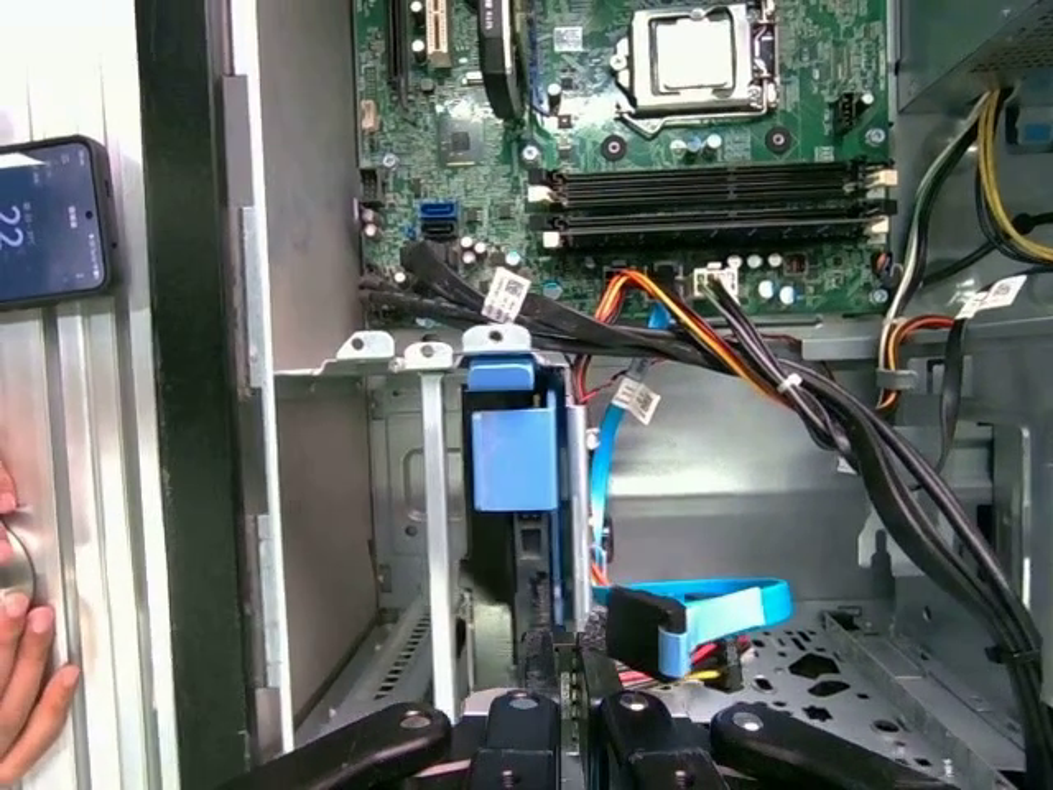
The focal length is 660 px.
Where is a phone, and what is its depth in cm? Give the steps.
Position in the image: (50, 223)
Edges: (59, 137), (59, 300)
Span in pixels = 300 − 137 = 163 px
Actual span ≈ 8.0 cm
Depth = focal length × actual span / span in pixels = 660 × 8.0 / 163 = 32.4 cm
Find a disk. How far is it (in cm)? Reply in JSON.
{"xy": [519, 496], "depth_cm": 16.9}
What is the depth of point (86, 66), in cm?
33.0
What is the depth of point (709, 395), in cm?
32.2
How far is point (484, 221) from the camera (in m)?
0.306
